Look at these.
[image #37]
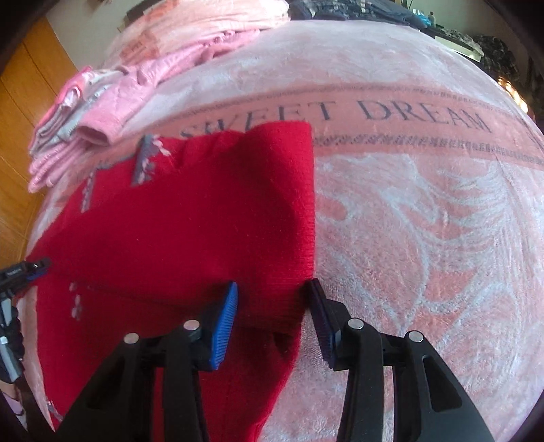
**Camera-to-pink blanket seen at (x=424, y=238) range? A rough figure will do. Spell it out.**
eleven centimetres

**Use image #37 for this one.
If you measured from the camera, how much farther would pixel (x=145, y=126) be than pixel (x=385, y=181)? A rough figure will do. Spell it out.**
fourteen centimetres

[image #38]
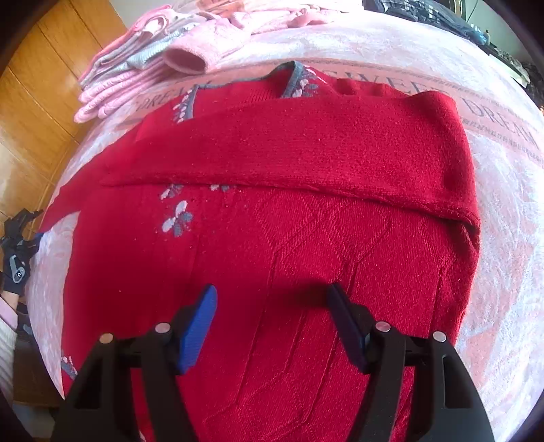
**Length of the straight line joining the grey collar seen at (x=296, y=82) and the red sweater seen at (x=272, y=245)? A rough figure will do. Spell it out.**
eighteen centimetres

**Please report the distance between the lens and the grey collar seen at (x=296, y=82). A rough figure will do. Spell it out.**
eighteen centimetres

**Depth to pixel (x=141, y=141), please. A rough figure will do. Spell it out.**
twenty-four centimetres

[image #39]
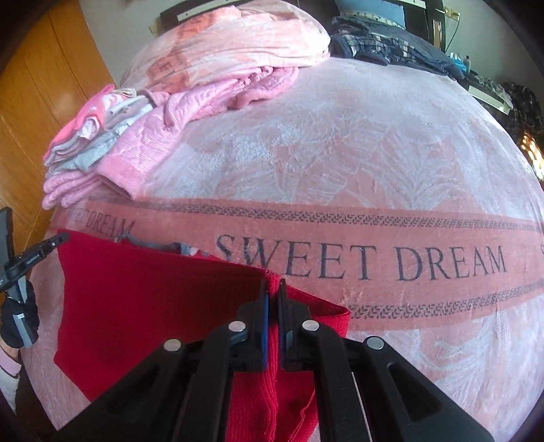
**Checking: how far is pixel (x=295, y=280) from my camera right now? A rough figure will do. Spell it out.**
twenty-one centimetres

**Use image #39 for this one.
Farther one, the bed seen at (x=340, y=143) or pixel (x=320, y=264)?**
the bed seen at (x=340, y=143)

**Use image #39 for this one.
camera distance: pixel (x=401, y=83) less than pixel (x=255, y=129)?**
no

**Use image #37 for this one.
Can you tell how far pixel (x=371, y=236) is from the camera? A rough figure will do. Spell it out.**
twelve centimetres

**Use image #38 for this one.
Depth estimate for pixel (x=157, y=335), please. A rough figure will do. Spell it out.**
seven centimetres

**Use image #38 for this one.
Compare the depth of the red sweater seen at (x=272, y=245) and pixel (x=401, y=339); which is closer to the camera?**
pixel (x=401, y=339)

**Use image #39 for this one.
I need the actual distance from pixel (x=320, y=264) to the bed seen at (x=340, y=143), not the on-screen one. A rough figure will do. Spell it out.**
twenty-one centimetres

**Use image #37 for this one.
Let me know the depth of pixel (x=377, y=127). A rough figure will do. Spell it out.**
sixteen centimetres

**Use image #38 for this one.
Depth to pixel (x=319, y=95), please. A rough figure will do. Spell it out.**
seventeen centimetres

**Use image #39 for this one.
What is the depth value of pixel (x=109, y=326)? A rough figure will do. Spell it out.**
sixteen centimetres

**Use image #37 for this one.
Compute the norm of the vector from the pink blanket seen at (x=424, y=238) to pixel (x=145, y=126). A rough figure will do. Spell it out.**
forty centimetres

